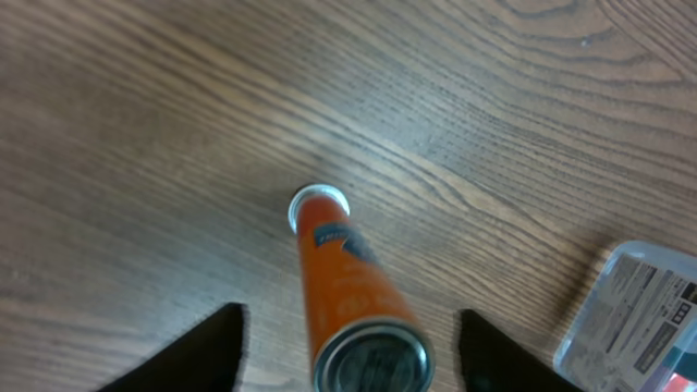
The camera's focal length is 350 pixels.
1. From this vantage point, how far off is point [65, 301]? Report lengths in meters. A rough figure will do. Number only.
0.19
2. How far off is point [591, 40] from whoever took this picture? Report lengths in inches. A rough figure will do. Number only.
8
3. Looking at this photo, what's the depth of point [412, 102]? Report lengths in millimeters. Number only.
201
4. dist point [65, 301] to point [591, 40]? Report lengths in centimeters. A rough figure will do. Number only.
34
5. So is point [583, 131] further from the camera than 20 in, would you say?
nope
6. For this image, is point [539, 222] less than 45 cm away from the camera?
yep
